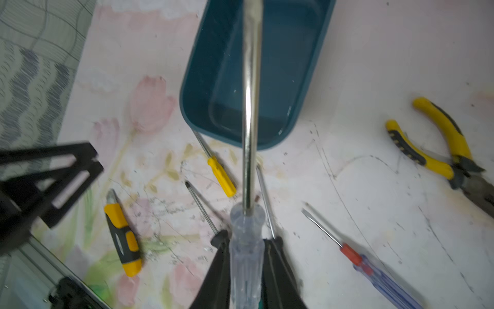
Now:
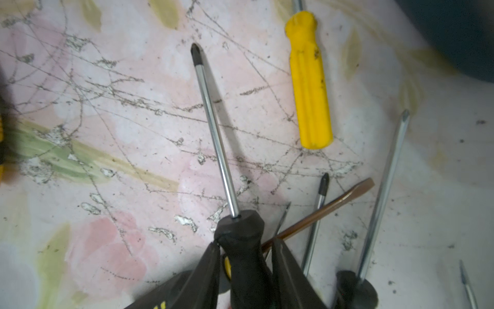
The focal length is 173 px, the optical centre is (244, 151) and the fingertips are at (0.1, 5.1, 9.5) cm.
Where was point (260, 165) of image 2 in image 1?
[223, 210]
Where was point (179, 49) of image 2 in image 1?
[181, 185]
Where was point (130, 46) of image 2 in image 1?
[167, 192]
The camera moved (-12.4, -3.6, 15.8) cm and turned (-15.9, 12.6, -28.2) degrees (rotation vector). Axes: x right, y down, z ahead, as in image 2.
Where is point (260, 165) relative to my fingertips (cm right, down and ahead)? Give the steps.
Same point in image 1: (223, 210)
Lens distortion: small
Corrected for the turn = (223, 210) rotated by (15.9, -12.6, 28.2) degrees = (171, 137)
Disparity in x = 171 - 260 = -89 px
Pixels from centre = 171 - 244 = -73 px
Depth = (focal length × move right - pixels from centre × move ahead) / disparity = (173 × (-12.4) - (-73) × 15.8) / (-89) = (-2145.2 - (-1153.4)) / (-89) = -991.8 / (-89) = 11.1 cm
Right of the camera = (x - centre x) × depth / focal length = (260 - 244) × 11.1 / 173 = 1.0 cm
Down from the camera = (y - centre y) × depth / focal length = (165 - 151) × 11.1 / 173 = 0.9 cm
From the fingertips = (right, down, depth) - fingertips = (1.0, 0.9, 11.1) - (0.1, 5.1, 9.5) = (0.9, -4.2, 1.6) cm
Would the fingertips close on that exact spot? no
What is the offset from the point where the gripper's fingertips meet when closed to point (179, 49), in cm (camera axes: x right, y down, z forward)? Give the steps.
Same point in image 1: (181, 185)
Lens distortion: small, but non-square pixels can throw off triangulation
Depth ≈ 11.1 cm
Right of the camera ≈ -4.2 cm
Down from the camera ≈ -6.1 cm
From the fingertips = (right, down, depth) - fingertips = (-4.2, -6.1, 11.1) - (0.1, 5.1, 9.5) = (-4.3, -11.2, 1.6) cm
Would the fingertips close on that exact spot? no
